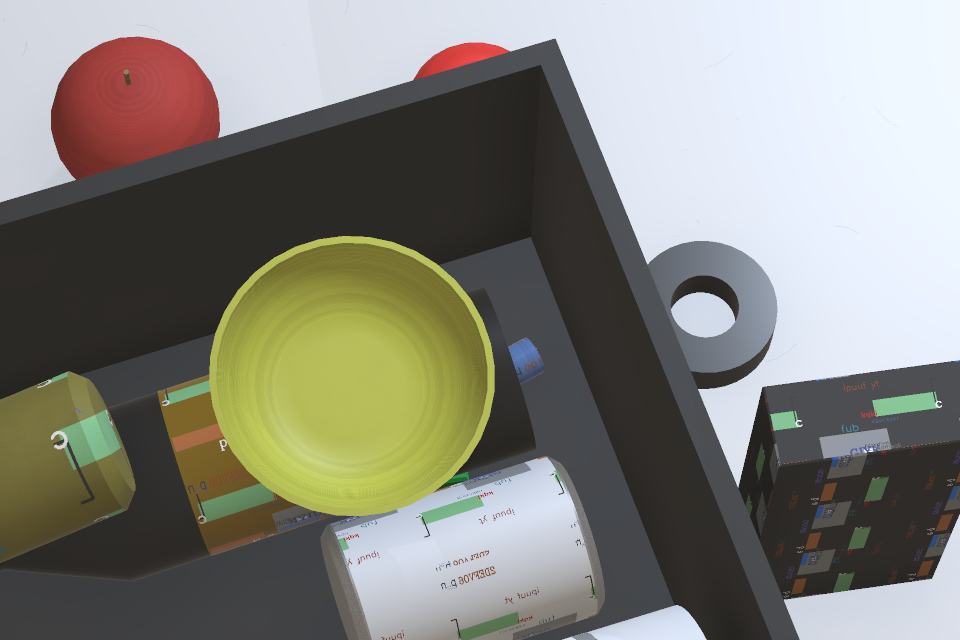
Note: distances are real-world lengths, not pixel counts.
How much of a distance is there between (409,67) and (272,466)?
0.292 meters

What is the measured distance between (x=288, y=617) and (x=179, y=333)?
0.146 metres

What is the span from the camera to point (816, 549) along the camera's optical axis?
1.327 m

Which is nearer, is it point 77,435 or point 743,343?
point 77,435

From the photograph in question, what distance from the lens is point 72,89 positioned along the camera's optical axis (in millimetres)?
1416

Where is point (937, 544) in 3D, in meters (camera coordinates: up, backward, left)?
(-0.099, -1.346, -0.202)

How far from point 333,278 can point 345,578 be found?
129 mm

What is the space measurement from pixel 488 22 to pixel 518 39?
1.8 cm

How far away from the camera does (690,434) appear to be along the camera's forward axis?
48.58 inches

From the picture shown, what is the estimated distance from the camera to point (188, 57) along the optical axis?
4.708 ft

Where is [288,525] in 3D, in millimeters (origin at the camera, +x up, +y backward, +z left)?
(-89, -1328, 83)

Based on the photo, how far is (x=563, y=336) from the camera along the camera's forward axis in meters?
1.435

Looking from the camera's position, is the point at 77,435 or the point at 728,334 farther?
the point at 728,334

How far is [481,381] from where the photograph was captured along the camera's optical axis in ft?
4.218

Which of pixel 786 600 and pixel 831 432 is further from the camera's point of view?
pixel 786 600

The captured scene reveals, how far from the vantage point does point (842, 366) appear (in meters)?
1.433

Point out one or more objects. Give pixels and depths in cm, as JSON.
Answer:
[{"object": "box", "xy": [855, 477], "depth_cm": 125.3}]

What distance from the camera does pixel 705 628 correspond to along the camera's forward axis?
1325mm
